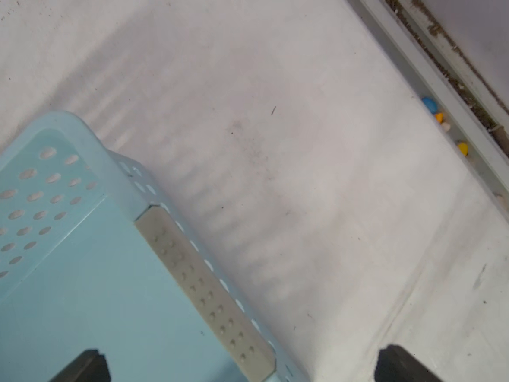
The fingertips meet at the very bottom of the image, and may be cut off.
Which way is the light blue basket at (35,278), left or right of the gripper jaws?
left

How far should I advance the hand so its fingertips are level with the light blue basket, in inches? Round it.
4 inches

